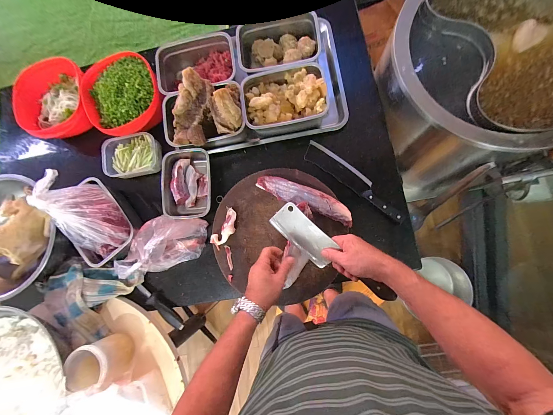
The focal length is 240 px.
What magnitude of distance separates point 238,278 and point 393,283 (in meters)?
0.353

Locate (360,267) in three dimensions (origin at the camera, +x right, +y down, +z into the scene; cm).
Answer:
(15.2, 10.9, 42.9)

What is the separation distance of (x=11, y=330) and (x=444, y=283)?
1.521m

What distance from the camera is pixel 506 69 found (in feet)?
1.791

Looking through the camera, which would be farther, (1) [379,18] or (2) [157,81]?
(1) [379,18]

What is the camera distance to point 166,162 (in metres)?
0.642

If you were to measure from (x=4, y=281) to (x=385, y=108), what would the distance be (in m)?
1.197

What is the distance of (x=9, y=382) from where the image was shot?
54.2cm

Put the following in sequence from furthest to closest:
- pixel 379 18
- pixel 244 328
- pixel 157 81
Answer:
pixel 379 18
pixel 157 81
pixel 244 328

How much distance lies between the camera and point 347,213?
1.802ft

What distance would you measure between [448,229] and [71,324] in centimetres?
146.7

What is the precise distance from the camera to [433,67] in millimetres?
555

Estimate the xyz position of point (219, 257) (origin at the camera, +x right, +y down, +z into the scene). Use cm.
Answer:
(-14.4, 12.5, 59.4)

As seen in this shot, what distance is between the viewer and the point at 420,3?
55.2cm

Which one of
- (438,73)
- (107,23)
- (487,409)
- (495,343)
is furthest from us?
(107,23)

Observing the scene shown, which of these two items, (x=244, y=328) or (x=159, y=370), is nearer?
(x=244, y=328)

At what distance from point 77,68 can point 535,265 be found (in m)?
2.030

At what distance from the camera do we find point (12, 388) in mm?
535

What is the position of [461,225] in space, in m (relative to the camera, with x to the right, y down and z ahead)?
(0.873, 0.085, 1.117)

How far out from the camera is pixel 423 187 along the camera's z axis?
919mm

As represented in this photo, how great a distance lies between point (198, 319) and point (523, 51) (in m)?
1.495

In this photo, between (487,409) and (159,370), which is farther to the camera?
(159,370)

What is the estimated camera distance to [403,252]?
56.8cm
